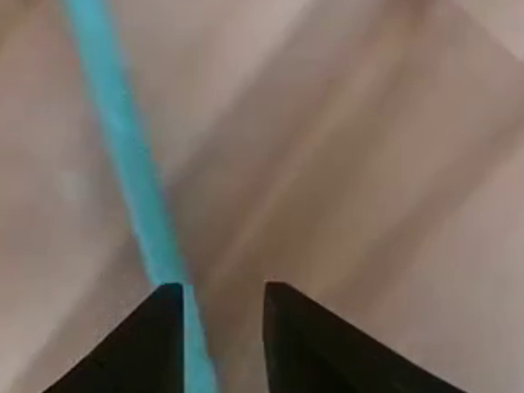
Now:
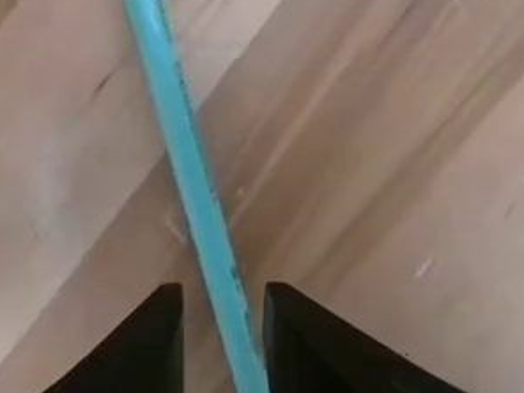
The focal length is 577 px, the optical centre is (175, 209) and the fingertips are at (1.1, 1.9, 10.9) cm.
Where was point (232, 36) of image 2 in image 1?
[201, 107]
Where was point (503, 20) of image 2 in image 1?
[497, 87]
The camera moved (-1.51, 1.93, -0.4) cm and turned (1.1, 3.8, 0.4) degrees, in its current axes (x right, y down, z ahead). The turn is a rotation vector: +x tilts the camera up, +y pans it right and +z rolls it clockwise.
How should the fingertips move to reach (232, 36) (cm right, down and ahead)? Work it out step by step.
In image 1: (201, 107)
Lens distortion: small
Without the rotation = (201, 107) rotated by (-1.1, -3.8, -0.4) degrees = (162, 118)
Parallax in y = 118 - 36 = 82 px
Pixels from centre = 118 - 209 = -91 px
Depth = (focal length * move down - pixels from centre * move ahead) / parallax = (577 * 1.93 - (-91) * (-0.4)) / 82 = (1113.61 - 36.4) / 82 = 1077.21 / 82 = 13.1 cm
Right of the camera = (x - centre x) * depth / focal length = (232 - 175) * 13.1 / 577 = 1.3 cm
Down from the camera = (y - centre y) * depth / focal length = (36 - 209) * 13.1 / 577 = -3.9 cm
Offset = (right, down, depth) - fingertips = (1.3, -3.9, 13.1) - (1.1, 1.9, 10.9) = (0.2, -5.8, 2.2) cm
Between the fingers? no
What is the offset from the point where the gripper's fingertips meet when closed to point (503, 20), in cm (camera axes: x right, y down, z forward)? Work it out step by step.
In image 1: (497, 87)
Lens distortion: small
Without the rotation = (497, 87) rotated by (-1.1, -3.8, -0.4) degrees = (447, 100)
Parallax in y = 100 - 20 = 80 px
Pixels from centre = 100 - 209 = -109 px
Depth = (focal length * move down - pixels from centre * move ahead) / parallax = (577 * 1.93 - (-109) * (-0.4)) / 80 = (1113.61 - 43.6) / 80 = 1070.01 / 80 = 13.4 cm
Right of the camera = (x - centre x) * depth / focal length = (503 - 175) * 13.4 / 577 = 7.6 cm
Down from the camera = (y - centre y) * depth / focal length = (20 - 209) * 13.4 / 577 = -4.4 cm
Offset = (right, down, depth) - fingertips = (7.6, -4.4, 13.4) - (1.1, 1.9, 10.9) = (6.5, -6.3, 2.5) cm
Between the fingers? no
